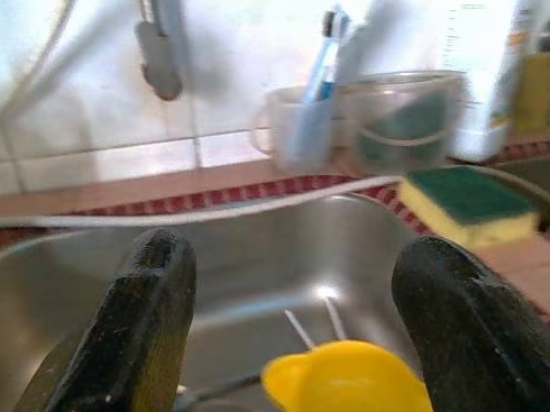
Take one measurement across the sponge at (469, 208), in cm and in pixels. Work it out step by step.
Actual span ≈ 10.8 cm
Edges: (405, 176), (526, 237)
Span in pixels = √((526 - 405)² + (237 - 176)²) = 136 px
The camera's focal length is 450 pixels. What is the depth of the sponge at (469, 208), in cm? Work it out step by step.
Depth = focal length · actual span / span in pixels = 450 · 10.8 / 136 = 35.7 cm
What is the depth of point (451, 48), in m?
0.458
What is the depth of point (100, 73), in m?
0.442
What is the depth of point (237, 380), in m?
0.446
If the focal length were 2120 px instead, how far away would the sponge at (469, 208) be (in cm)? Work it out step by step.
Depth = focal length · actual span / span in pixels = 2120 · 10.8 / 136 = 168.4 cm
